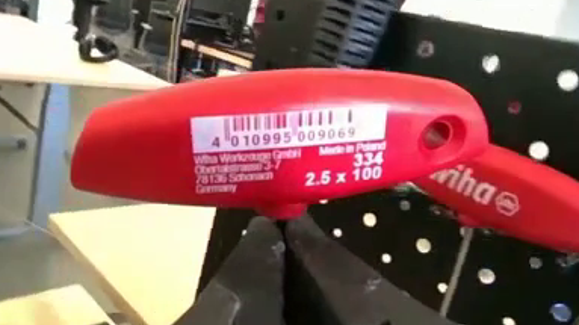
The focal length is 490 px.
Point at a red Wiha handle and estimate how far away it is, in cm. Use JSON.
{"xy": [274, 141], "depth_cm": 8.4}
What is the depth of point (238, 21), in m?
4.029
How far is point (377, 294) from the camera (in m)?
0.070
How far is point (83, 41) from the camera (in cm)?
225.1
